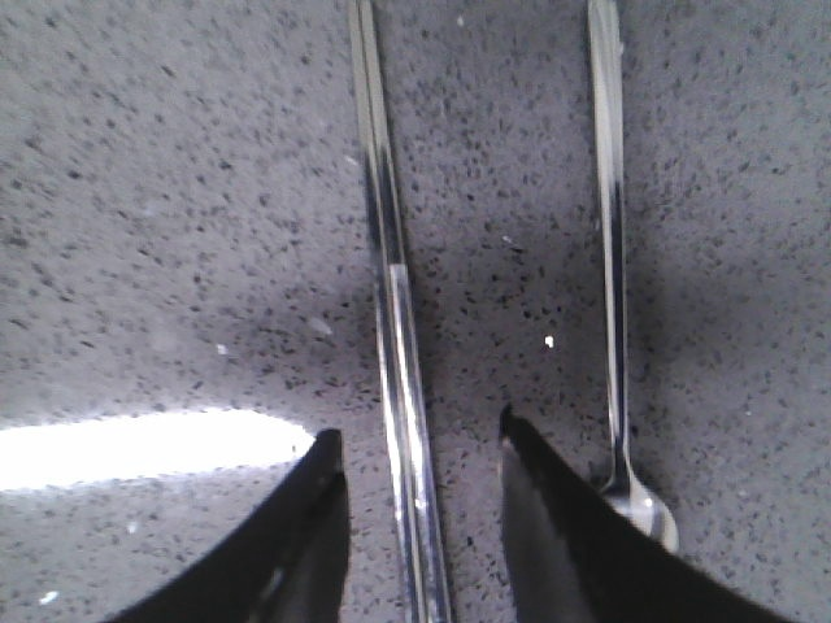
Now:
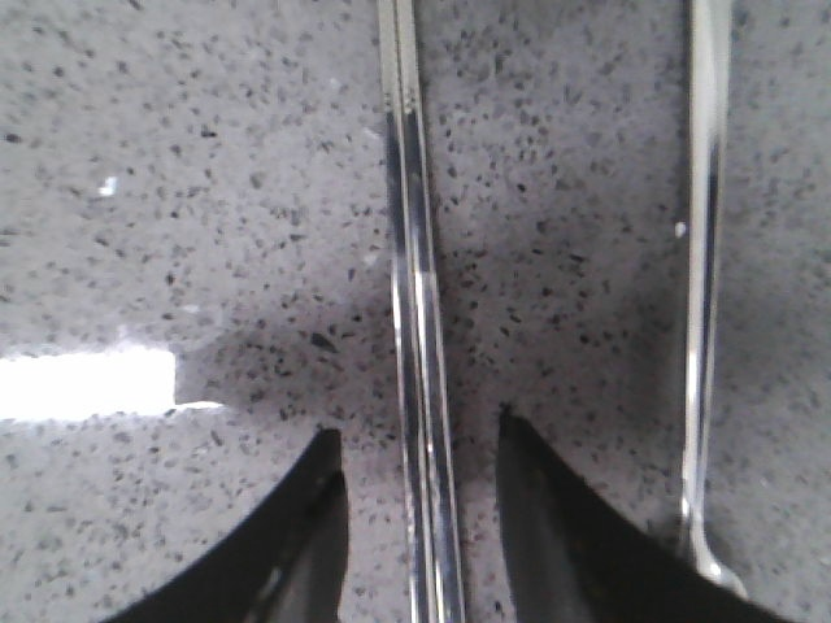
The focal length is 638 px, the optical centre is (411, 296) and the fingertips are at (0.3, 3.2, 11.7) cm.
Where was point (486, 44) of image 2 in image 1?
[436, 91]
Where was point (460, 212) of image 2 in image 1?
[423, 218]
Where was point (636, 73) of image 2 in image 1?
[553, 107]
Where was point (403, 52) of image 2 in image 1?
[373, 99]
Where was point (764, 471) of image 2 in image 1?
[682, 418]
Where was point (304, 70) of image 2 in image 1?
[298, 116]
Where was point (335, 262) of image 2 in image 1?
[327, 261]
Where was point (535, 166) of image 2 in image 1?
[480, 181]
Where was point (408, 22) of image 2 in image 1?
[377, 79]
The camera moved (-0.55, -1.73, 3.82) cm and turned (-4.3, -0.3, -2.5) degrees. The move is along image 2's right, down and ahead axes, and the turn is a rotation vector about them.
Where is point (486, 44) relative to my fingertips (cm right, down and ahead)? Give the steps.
Same point in image 1: (436, 91)
Lens distortion: small
Corrected for the turn = (436, 91) rotated by (4.3, 0.3, 2.5) degrees = (450, 38)
Disparity in x = 450 - 486 = -36 px
Pixels from centre = 450 - 411 = 39 px
Depth = (focal length · move right - pixels from centre · move ahead) / disparity = (638 · (-0.55) - 39 · 3.82) / (-36) = (-350.9 - 148.98) / (-36) = -499.88 / (-36) = 13.9 cm
Right of the camera = (x - centre x) · depth / focal length = (486 - 411) · 13.9 / 638 = 1.6 cm
Down from the camera = (y - centre y) · depth / focal length = (44 - 296) · 13.9 / 638 = -5.5 cm
Offset = (right, down, depth) - fingertips = (1.6, -5.5, 13.9) - (0.3, 3.2, 11.7) = (1.3, -8.7, 2.2) cm
Between the fingers? no
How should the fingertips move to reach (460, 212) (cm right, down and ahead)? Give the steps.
Same point in image 1: (423, 218)
Lens distortion: small
Corrected for the turn = (423, 218) rotated by (4.3, 0.3, 2.5) degrees = (431, 170)
Disparity in y = 170 - 212 = -42 px
Pixels from centre = 170 - 296 = -126 px
Depth = (focal length · move down - pixels from centre · move ahead) / disparity = (638 · (-1.73) - (-126) · 3.82) / (-42) = (-1103.74 - (-481.32)) / (-42) = -622.42 / (-42) = 14.8 cm
Right of the camera = (x - centre x) · depth / focal length = (460 - 411) · 14.8 / 638 = 1.1 cm
Down from the camera = (y - centre y) · depth / focal length = (212 - 296) · 14.8 / 638 = -1.9 cm
Offset = (right, down, depth) - fingertips = (1.1, -1.9, 14.8) - (0.3, 3.2, 11.7) = (0.8, -5.1, 3.1) cm
Between the fingers? no
